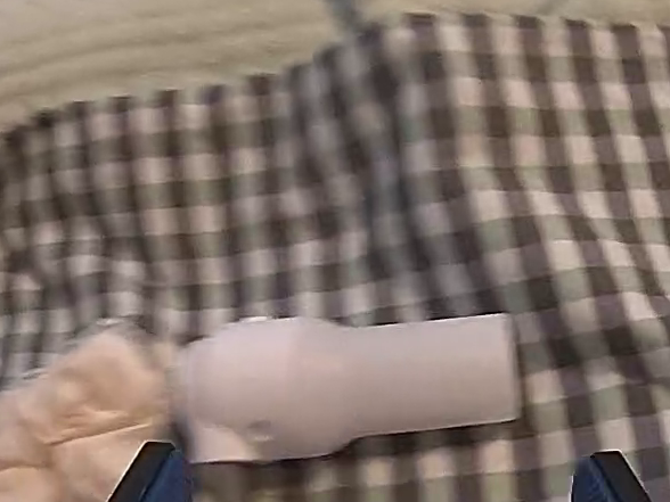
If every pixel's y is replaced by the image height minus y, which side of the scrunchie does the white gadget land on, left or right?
right

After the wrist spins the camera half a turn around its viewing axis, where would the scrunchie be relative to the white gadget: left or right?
right

